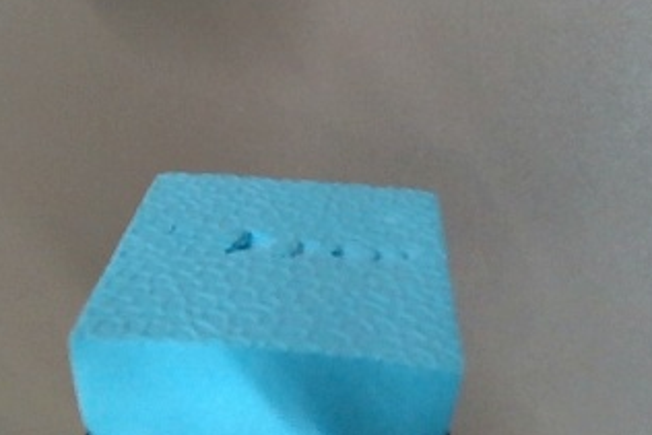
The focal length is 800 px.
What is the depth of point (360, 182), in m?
0.29
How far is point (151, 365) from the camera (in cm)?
11.8
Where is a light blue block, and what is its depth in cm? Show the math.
Pixel: (269, 365)
Edge pixels: (77, 388), (447, 417)
Apparent span = √((447 − 77)² + (417 − 388)²) = 371 px
Real span ≈ 5.7 cm
Distance = focal length × real span ÷ apparent span = 800 × 5.7 ÷ 371 = 12.3 cm
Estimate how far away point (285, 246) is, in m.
0.14
